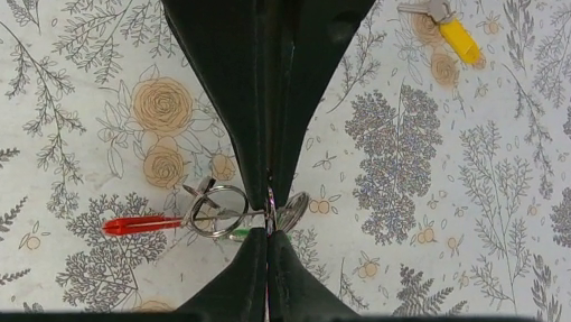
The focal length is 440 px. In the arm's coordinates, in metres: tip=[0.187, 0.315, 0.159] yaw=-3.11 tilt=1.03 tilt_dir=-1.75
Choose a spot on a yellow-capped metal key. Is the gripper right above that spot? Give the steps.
Yellow-capped metal key: pixel (437, 8)
Going straight down, the gripper lands at: (196, 238)
Error right in the picture ≈ 0.198 m
Error up in the picture ≈ 0.192 m
Picture right, in the arm's axes = (cos(yaw), sin(yaw)) = (cos(-3.11), sin(-3.11)) = (-1.000, -0.032)
Picture up, in the arm's axes = (-sin(yaw), cos(yaw)) = (0.032, -1.000)
Move = error right · picture right + error up · picture up = 0.198 · (-1.000, -0.032) + 0.192 · (0.032, -1.000) = (-0.192, -0.198) m
New position = tip + move = (0.187, 0.315) + (-0.192, -0.198) = (-0.005, 0.117) m
Length of the move = √((-0.192)² + (-0.198)²) = 0.276 m
Lined up (within 0.02 m)? 0.276 ≥ 0.02, so no
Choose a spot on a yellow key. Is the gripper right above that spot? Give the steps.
Yellow key: pixel (457, 36)
Going straight down, the gripper lands at: (196, 238)
Error right in the picture ≈ 0.216 m
Error up in the picture ≈ 0.170 m
Picture right, in the arm's axes = (cos(yaw), sin(yaw)) = (cos(-3.11), sin(-3.11)) = (-1.000, -0.032)
Picture up, in the arm's axes = (-sin(yaw), cos(yaw)) = (0.032, -1.000)
Move = error right · picture right + error up · picture up = 0.216 · (-1.000, -0.032) + 0.170 · (0.032, -1.000) = (-0.211, -0.177) m
New position = tip + move = (0.187, 0.315) + (-0.211, -0.177) = (-0.024, 0.138) m
Length of the move = √((-0.211)² + (-0.177)²) = 0.275 m
Lined up (within 0.02 m)? 0.275 ≥ 0.02, so no
